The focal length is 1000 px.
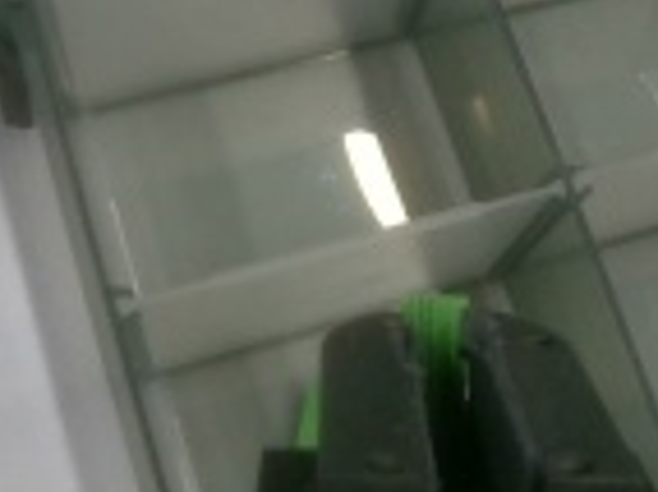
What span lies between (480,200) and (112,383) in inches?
2.73

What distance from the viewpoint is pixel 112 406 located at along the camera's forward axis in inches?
6.44

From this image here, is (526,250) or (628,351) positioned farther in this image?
(526,250)

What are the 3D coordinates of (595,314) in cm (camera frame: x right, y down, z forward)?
(3.7, 1.0, 13.9)

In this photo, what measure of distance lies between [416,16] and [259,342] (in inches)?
2.55

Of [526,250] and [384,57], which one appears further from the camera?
[384,57]

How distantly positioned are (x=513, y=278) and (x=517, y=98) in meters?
0.035

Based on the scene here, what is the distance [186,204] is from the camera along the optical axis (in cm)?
17.5

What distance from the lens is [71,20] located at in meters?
0.151

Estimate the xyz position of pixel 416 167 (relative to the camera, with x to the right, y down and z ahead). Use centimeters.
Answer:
(1.6, -1.4, 18.1)

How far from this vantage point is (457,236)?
14.2cm

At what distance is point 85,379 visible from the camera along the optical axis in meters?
0.164

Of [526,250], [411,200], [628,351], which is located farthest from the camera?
[411,200]

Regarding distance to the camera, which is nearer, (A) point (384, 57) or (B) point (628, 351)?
(B) point (628, 351)

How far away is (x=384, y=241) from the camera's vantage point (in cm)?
13.2

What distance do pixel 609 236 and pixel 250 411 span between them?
0.230 ft

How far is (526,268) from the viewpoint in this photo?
0.526 ft

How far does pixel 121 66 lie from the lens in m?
0.167

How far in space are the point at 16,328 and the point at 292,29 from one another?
68 millimetres

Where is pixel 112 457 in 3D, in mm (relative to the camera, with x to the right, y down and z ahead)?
(-35, 34, 161)

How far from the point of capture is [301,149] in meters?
0.180

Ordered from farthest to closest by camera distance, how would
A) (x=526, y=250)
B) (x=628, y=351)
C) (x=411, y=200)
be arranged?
(x=411, y=200), (x=526, y=250), (x=628, y=351)

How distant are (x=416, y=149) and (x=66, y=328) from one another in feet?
0.225
